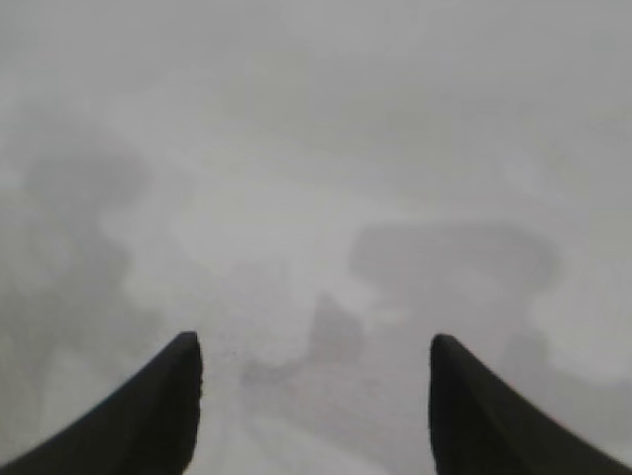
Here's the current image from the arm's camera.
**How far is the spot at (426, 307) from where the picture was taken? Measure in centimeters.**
24.9 centimeters

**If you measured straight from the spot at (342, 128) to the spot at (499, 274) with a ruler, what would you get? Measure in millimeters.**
111 millimeters

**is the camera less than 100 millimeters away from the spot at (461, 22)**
no

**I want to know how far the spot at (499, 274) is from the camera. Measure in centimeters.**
24.6 centimeters

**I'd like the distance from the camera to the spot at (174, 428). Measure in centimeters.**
10.2 centimeters

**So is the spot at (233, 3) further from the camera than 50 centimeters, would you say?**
no

